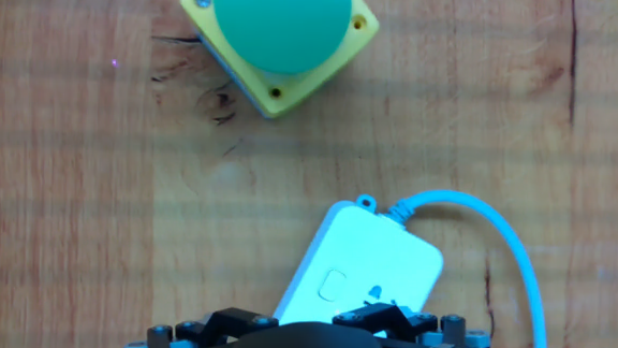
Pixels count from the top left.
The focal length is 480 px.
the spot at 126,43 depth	29cm.
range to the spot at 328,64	24cm.
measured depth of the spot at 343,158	31cm.
